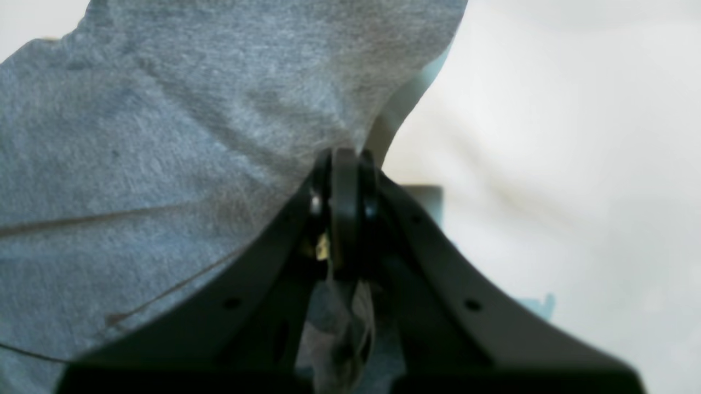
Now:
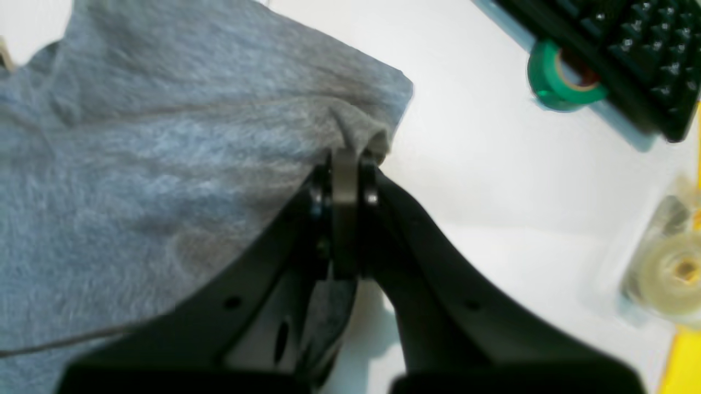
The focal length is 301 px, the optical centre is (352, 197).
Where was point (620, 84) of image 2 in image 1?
out of view
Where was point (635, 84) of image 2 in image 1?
out of view
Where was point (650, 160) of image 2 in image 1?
out of view
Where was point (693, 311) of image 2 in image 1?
out of view
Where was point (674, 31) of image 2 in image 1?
out of view
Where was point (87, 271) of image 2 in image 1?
[244, 176]
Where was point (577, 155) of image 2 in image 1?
out of view
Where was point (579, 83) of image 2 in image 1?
out of view
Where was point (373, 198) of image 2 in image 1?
on the gripper
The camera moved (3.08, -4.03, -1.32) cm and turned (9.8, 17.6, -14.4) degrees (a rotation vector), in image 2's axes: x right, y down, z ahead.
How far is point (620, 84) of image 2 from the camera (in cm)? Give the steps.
Match in image 1: out of view, so can't triangulate
Depth by eye ~ 17.8 cm
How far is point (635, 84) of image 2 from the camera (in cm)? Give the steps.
Match in image 1: out of view, so can't triangulate
Depth by eye ~ 17.8 cm
